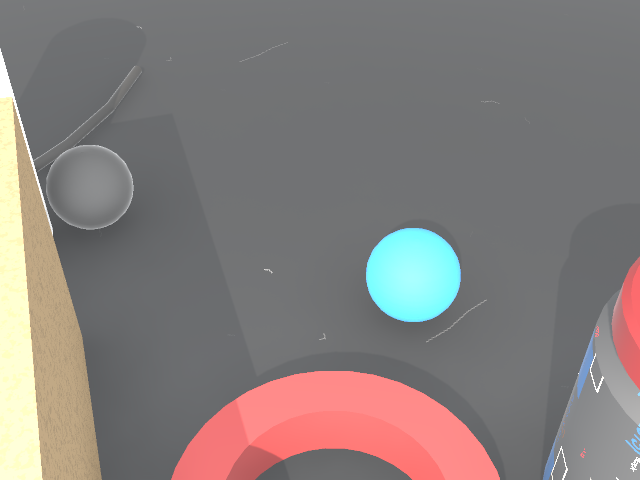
<question>Distance of the point at 51,153 from the lens?</question>
<answer>434 millimeters, roughly.</answer>
<question>Give me the depth of the ball at 413,275.</question>
<answer>331 millimeters, roughly.</answer>
<question>Taking the point at 416,399 as the reference, how far behind it is the point at 385,67 in depth?</question>
<answer>About 209 millimeters.</answer>
<question>Measure the point at 51,153 to the point at 547,16, straight line.</question>
<answer>Estimated: 335 millimeters.</answer>
<question>Quick check: how far is the point at 385,67 from the ball at 413,275?</question>
<answer>214 millimeters</answer>
